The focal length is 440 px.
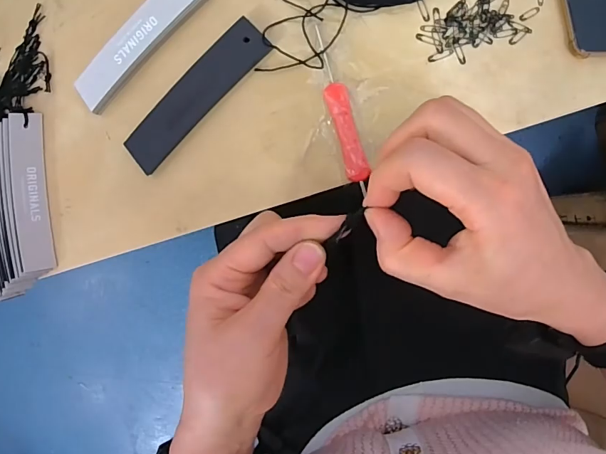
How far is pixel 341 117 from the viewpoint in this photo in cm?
27.8

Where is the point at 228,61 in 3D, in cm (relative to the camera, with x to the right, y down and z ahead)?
(-5.4, -11.2, 28.4)

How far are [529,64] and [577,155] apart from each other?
0.858 metres

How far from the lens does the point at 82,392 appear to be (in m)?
1.260

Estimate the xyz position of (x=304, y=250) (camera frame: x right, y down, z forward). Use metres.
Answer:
(0.001, 0.012, 0.228)

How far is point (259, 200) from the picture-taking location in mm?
300

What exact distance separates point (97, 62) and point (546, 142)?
1.027 metres

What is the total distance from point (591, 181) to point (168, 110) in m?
1.026

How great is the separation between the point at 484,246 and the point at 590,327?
0.321 ft

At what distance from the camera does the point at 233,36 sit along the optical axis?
280mm

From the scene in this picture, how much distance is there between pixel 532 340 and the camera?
0.258 m

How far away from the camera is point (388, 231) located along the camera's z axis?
0.205 meters

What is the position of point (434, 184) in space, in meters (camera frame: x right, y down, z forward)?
(0.055, -0.018, 0.178)

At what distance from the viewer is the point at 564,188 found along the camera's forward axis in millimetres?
939

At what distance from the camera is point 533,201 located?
6.72 inches

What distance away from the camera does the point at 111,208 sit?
31.9 cm
